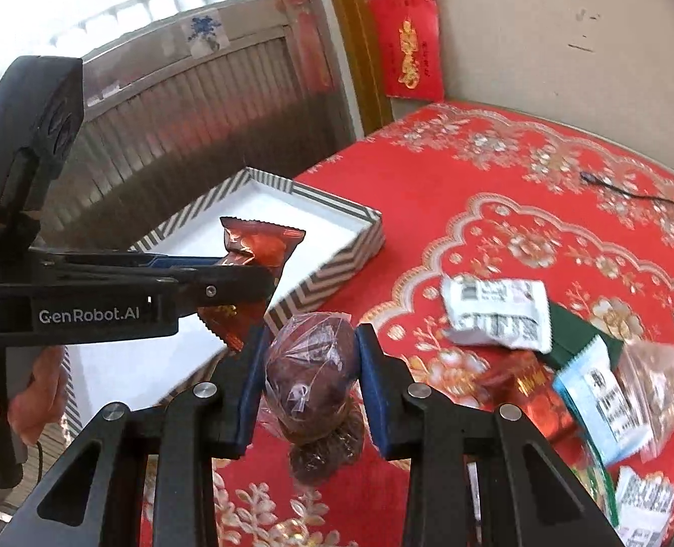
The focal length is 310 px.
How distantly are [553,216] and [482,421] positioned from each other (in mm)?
292

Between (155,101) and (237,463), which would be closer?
(237,463)

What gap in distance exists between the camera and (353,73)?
1.963ft

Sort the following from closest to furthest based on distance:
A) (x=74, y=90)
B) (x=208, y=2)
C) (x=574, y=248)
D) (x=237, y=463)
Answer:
1. (x=74, y=90)
2. (x=237, y=463)
3. (x=574, y=248)
4. (x=208, y=2)

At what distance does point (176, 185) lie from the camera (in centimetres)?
48.5

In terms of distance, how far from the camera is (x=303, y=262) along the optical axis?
0.291m

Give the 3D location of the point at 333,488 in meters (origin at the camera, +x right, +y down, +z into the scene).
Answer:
(0.001, 0.129, 0.154)

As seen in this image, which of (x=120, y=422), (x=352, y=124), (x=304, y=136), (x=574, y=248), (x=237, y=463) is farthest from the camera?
(x=352, y=124)

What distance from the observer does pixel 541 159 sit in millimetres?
346

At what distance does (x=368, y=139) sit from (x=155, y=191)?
14.81 inches

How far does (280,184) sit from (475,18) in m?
0.515

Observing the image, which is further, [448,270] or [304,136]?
[304,136]

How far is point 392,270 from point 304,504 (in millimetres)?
196

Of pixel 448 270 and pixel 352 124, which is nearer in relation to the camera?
pixel 448 270

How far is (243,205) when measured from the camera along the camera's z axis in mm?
391

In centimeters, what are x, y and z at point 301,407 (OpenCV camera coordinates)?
(-1.1, 4.3, 9.3)

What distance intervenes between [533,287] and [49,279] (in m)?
0.273

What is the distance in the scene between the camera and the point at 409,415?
75mm

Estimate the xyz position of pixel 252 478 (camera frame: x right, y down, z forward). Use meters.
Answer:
(-0.051, 0.134, 0.163)

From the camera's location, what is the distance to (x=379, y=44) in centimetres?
58.0

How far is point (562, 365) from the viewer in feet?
0.530

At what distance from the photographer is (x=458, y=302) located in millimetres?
208

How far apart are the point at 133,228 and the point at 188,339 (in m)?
0.334
